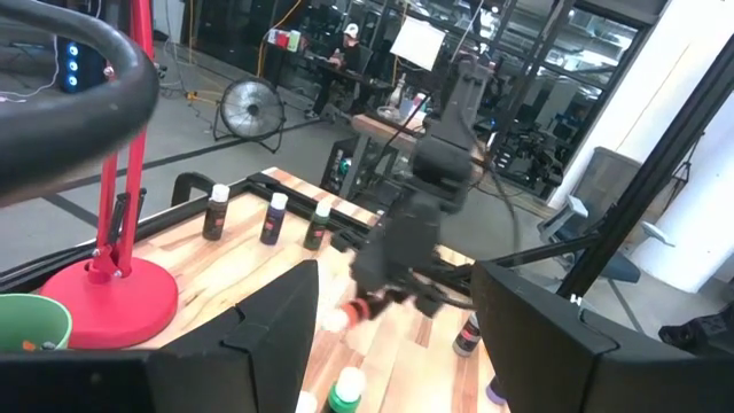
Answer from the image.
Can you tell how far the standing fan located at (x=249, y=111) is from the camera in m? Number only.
3.24

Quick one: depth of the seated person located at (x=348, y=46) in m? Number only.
3.83

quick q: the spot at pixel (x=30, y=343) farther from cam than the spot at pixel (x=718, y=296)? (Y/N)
N

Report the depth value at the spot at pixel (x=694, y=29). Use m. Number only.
3.31

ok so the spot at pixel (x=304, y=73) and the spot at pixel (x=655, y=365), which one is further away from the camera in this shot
spot at pixel (x=304, y=73)

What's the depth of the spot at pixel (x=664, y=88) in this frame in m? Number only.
3.45

